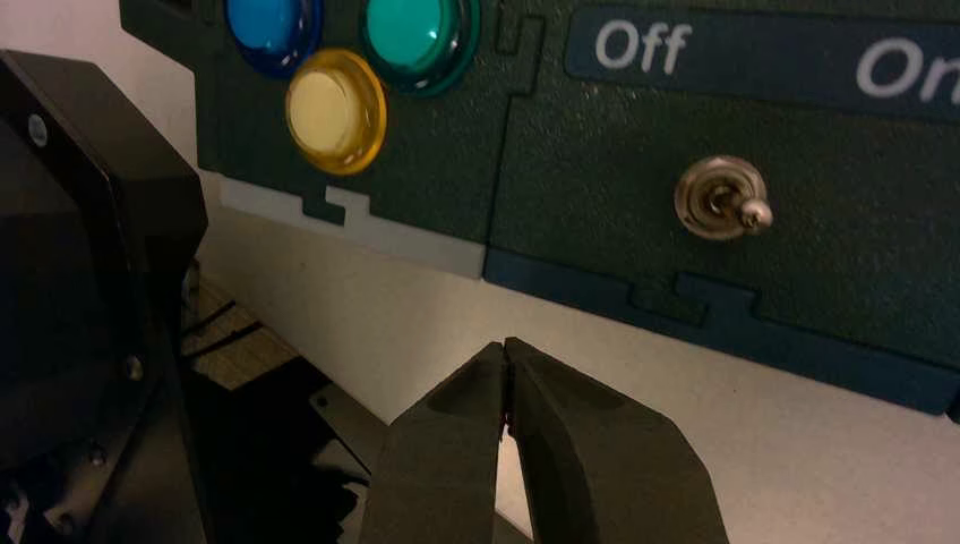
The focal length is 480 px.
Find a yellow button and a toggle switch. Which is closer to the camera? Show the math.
Yellow button: at (334, 109), depth ≈ 12.3 cm
Toggle switch: at (721, 204), depth ≈ 9.1 cm
Comparison: 9.1 < 12.3
Closer to the camera: toggle switch
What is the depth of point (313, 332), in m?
0.283
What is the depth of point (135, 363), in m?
0.164
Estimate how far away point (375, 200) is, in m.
0.133
